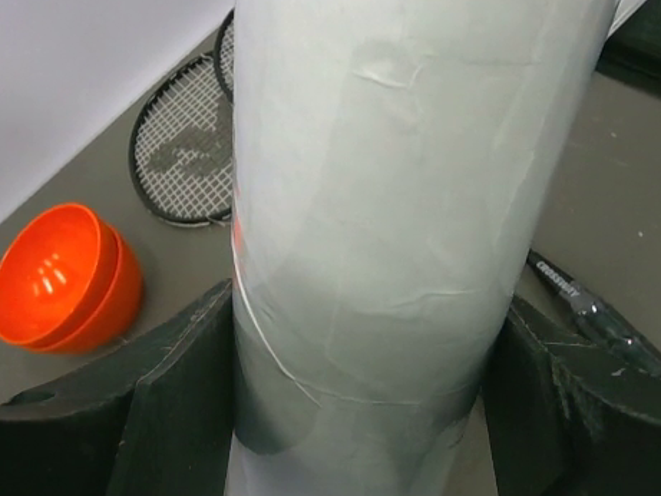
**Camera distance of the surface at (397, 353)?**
9.5 centimetres

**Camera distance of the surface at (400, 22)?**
6.6 centimetres

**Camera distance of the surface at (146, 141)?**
58.8 centimetres

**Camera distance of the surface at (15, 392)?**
50.2 centimetres

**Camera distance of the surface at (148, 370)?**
8.9 centimetres

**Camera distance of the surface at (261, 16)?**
7.5 centimetres

